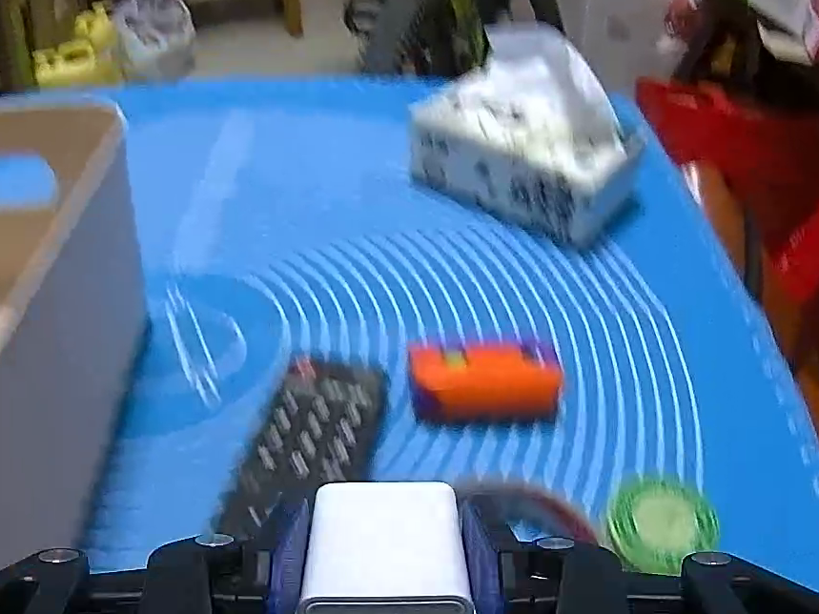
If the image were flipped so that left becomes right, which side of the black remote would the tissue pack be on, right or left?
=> left
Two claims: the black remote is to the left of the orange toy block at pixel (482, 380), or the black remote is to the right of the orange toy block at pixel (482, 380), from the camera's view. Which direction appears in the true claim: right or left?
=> left
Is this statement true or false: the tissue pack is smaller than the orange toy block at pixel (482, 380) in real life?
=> false
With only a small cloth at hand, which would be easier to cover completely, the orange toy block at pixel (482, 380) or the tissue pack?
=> the orange toy block
